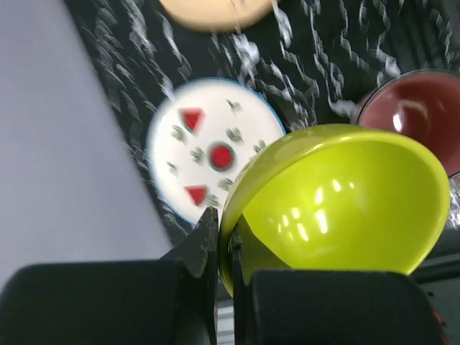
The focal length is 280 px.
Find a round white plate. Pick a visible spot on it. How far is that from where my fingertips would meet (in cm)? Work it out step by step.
Where the fingertips would meet: at (227, 211), depth ~ 14.9 cm
Round white plate: at (205, 134), depth ~ 38.8 cm
Forward = object depth - fingertip depth = 38.8 - 14.9 = 23.9 cm
Right of the fingertips ~ -3.4 cm
Down from the fingertips ~ -7.5 cm
Distance = sqrt(forward**2 + right**2 + down**2) = sqrt(23.9**2 + (-3.4)**2 + (-7.5)**2) = 25.3 cm
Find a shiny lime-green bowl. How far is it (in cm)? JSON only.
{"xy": [336, 197], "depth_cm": 16.0}
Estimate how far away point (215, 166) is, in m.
0.392
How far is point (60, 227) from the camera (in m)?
0.342
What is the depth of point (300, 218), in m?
0.166
